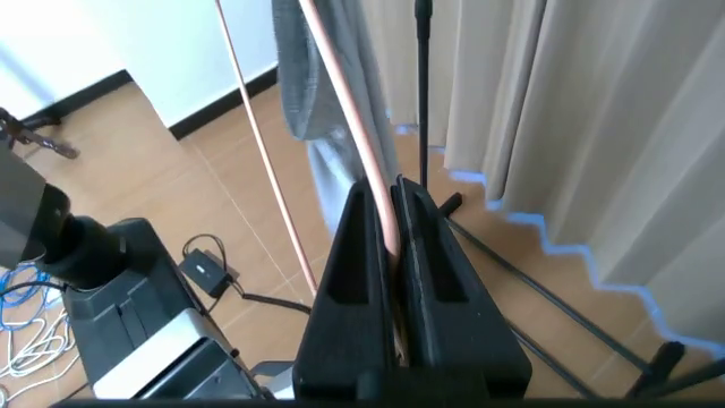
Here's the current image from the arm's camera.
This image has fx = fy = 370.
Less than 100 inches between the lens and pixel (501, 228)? yep
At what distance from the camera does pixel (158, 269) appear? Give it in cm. 50.7 centimetres
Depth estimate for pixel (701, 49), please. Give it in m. 0.606 metres
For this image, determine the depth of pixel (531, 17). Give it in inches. 28.7 inches
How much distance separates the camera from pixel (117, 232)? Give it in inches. 20.8 inches
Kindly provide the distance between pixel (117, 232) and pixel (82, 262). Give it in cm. 8.5 centimetres
